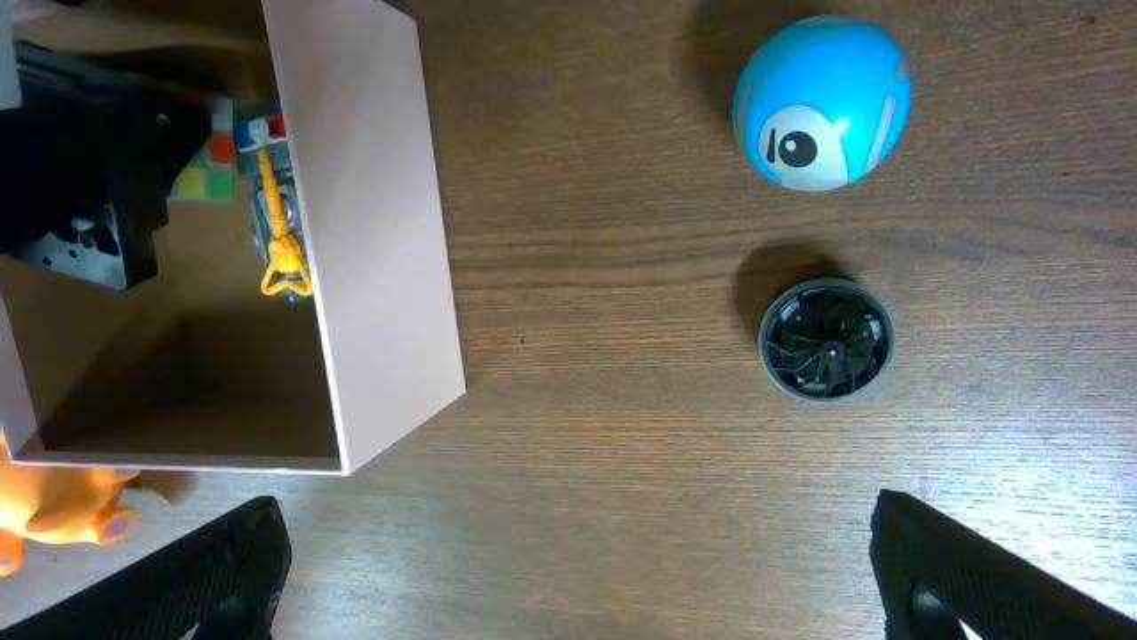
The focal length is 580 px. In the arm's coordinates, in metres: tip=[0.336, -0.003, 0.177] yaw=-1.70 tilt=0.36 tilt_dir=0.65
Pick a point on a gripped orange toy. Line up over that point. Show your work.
Gripped orange toy: pixel (61, 509)
Spot straight below the gripper: (666, 324)
Offset right in the picture ≈ -0.347 m
Offset up in the picture ≈ -0.123 m
Picture right, in the arm's axes = (cos(yaw), sin(yaw)) = (cos(-1.70), sin(-1.70)) = (-0.129, -0.992)
Picture up, in the arm's axes = (-sin(yaw), cos(yaw)) = (0.992, -0.129)
Move = offset right * picture right + offset up * picture up = -0.347 * (-0.129, -0.992) + (-0.123) * (0.992, -0.129) = (-0.077, 0.360) m
Goal = tip + move = (0.336, -0.003) + (-0.077, 0.360) = (0.259, 0.357) m
Length of the move = sqrt((-0.077)^2 + 0.360^2) = 0.368 m
Lined up already (within 0.02 m)? 0.368 >= 0.02, so no
